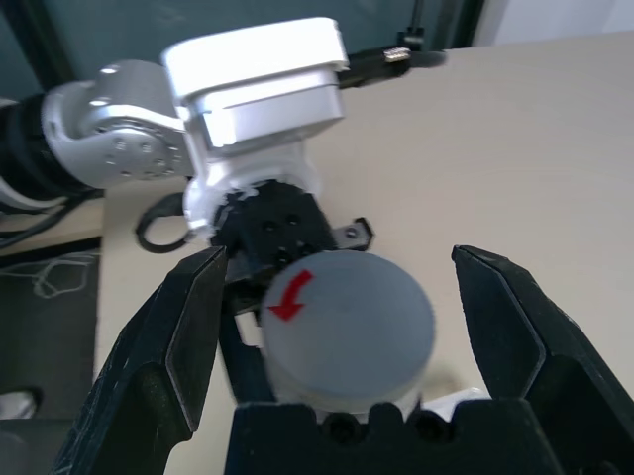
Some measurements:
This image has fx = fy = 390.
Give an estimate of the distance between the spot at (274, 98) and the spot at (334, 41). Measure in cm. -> 2.6
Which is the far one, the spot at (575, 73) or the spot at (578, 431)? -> spot at (575, 73)
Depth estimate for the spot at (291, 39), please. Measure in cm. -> 11.9
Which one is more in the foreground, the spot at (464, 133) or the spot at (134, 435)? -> spot at (134, 435)
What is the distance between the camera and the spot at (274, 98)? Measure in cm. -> 12.7
